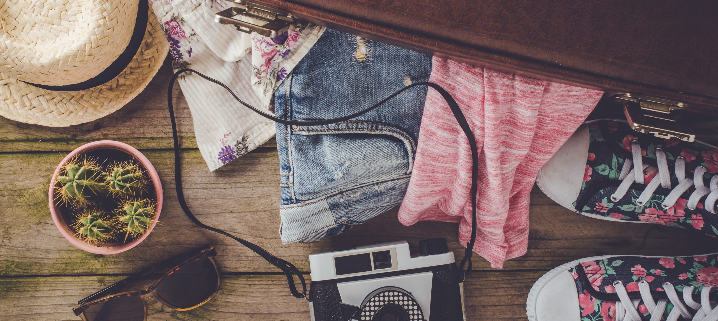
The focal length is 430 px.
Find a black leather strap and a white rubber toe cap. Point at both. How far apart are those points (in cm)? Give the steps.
Black leather strap: at (281, 262), depth ≈ 35.6 cm
White rubber toe cap: at (566, 169), depth ≈ 37.9 cm
Gap across the image ≈ 25.8 cm
Depth gap = 37.9 − 35.6 = 2.3 cm
Distance = √(gap across the image² + depth gap²) = √(25.8² + 2.3²) = 25.9 cm
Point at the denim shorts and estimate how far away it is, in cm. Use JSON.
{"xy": [351, 146], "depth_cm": 33.4}
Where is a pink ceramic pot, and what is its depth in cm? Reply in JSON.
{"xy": [64, 217], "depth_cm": 34.5}
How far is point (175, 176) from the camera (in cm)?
39.1
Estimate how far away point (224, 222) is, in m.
0.395
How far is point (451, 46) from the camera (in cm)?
26.3
